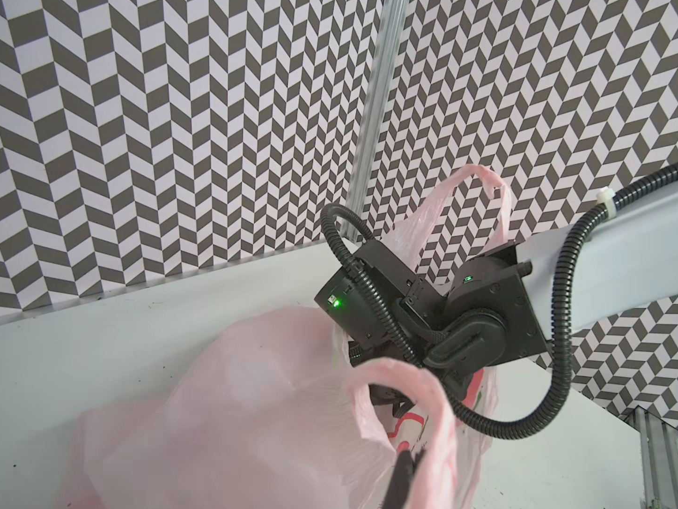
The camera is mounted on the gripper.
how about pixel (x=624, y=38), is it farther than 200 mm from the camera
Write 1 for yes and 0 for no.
1
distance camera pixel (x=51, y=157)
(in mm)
Approximately 402 mm.
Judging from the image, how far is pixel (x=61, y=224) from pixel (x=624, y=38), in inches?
It comes to 31 in.
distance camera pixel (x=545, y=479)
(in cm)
Estimated at 33 cm.
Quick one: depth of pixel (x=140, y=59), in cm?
The depth is 42 cm.
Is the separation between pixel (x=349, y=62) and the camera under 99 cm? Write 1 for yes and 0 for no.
1
